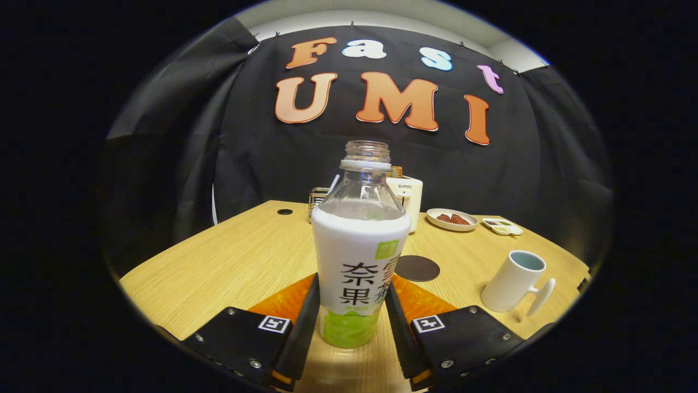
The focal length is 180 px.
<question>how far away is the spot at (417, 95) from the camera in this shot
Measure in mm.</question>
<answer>604 mm.</answer>
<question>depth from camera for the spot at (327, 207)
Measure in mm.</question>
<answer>95 mm.</answer>
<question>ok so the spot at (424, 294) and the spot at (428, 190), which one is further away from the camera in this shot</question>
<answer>The spot at (428, 190).</answer>
